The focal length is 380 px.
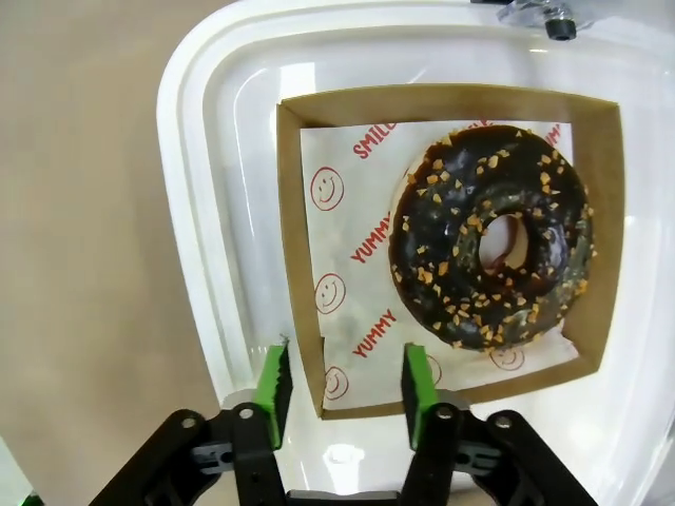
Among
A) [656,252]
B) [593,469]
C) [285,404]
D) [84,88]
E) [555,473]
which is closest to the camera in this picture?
[555,473]

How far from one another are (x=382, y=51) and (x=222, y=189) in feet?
0.281

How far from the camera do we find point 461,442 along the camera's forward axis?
0.094 m

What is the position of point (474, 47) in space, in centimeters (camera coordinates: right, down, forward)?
(5.8, -9.2, 13.8)

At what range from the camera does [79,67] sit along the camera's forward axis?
14.5cm

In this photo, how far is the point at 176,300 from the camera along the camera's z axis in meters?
0.179

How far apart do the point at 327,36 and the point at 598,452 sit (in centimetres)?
31.3

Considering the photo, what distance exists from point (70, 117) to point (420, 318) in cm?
19.6

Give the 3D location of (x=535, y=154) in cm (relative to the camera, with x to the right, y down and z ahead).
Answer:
(7.5, -4.1, 12.9)

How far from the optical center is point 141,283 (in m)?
0.177

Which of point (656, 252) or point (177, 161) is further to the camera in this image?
point (656, 252)

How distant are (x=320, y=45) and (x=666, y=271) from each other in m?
0.234

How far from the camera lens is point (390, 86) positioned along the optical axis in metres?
0.124

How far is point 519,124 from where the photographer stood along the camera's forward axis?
0.151 m

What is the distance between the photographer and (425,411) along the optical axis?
0.342 ft

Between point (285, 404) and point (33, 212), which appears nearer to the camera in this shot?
point (285, 404)

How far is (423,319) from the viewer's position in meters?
0.145

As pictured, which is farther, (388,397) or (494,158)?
(388,397)

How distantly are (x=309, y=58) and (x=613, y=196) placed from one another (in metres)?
0.143

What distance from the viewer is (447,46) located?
5.38 inches

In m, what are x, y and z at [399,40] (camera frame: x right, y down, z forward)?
(0.024, -0.089, 0.133)

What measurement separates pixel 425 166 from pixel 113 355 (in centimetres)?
19.1

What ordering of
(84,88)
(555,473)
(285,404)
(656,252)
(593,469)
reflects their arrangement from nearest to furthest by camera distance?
1. (555,473)
2. (285,404)
3. (84,88)
4. (656,252)
5. (593,469)
